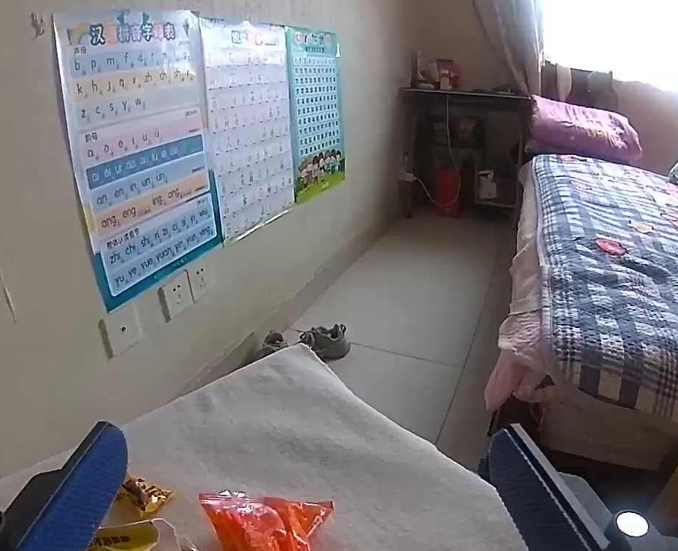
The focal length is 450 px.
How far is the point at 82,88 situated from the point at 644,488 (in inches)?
44.50

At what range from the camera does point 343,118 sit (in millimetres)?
1682

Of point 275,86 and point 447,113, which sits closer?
point 275,86

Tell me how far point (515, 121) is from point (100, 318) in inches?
92.88

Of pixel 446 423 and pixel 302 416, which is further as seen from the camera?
pixel 446 423

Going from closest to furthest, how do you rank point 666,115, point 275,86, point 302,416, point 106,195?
point 302,416 → point 106,195 → point 275,86 → point 666,115

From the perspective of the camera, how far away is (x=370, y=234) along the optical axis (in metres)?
2.11

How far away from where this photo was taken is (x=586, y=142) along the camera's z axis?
185.8 cm

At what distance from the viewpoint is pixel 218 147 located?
3.455 feet

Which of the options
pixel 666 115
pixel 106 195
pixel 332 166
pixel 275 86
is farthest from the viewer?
pixel 666 115

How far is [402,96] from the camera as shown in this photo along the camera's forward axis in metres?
2.30

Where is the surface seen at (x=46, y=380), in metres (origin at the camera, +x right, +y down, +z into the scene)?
(-0.532, 0.186, 0.679)

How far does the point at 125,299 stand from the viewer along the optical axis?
33.42 inches

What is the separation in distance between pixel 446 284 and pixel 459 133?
1.15m

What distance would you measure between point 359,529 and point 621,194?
1.38 metres

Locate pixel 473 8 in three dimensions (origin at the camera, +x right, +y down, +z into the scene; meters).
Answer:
(0.814, -1.578, 2.232)

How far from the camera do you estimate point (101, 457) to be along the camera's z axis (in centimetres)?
8.6

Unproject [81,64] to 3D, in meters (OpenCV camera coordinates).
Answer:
(-0.452, -0.389, 0.647)

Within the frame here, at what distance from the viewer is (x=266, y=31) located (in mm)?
1135

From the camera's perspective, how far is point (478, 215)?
250.0 cm

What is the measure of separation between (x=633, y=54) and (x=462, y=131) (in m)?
1.21

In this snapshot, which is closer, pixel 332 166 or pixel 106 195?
pixel 106 195

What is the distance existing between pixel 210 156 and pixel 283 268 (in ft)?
1.64
